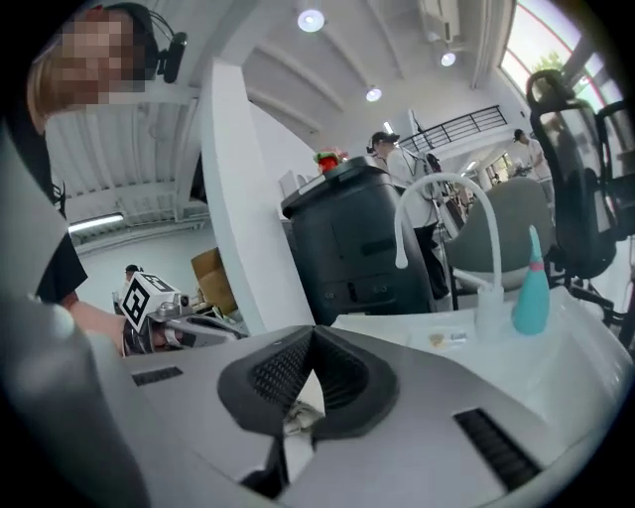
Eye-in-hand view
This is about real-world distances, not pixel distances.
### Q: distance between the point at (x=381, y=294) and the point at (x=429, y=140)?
I'd say 622.7 cm.

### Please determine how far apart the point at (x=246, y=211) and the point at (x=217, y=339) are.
Estimated: 51.6 cm.

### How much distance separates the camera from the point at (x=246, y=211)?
I'd say 56.7 cm.

